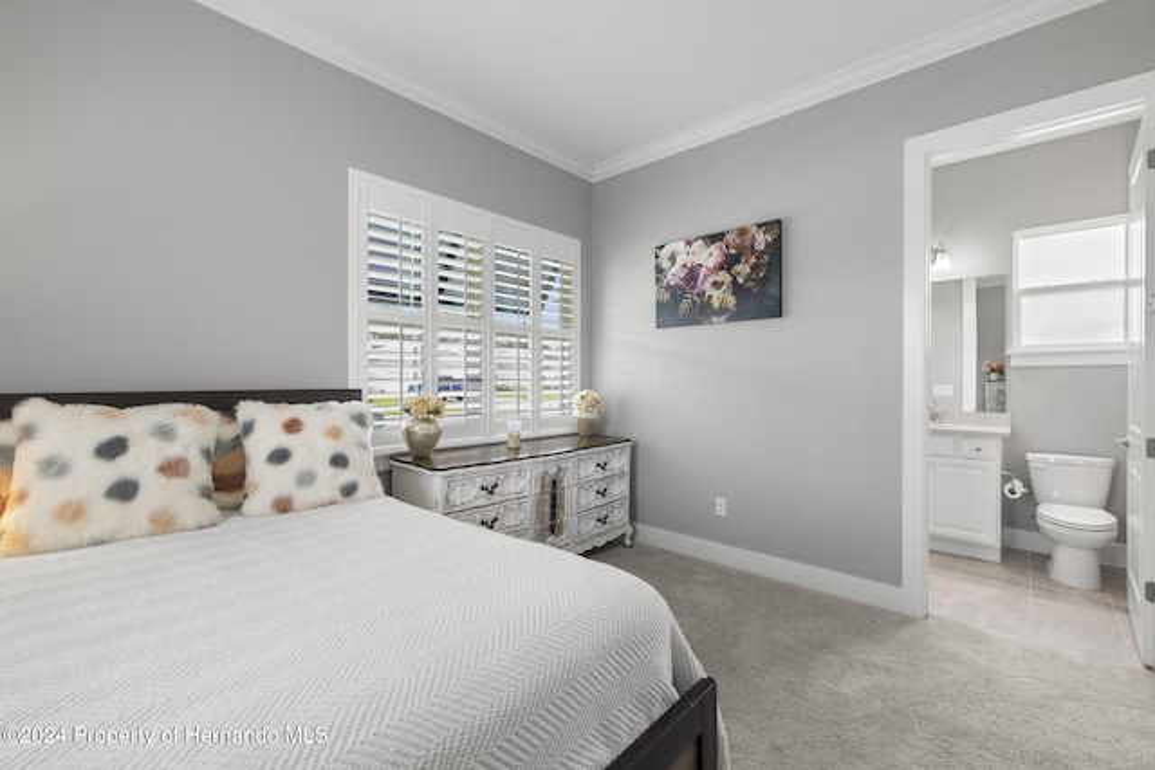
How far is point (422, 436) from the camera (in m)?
2.631
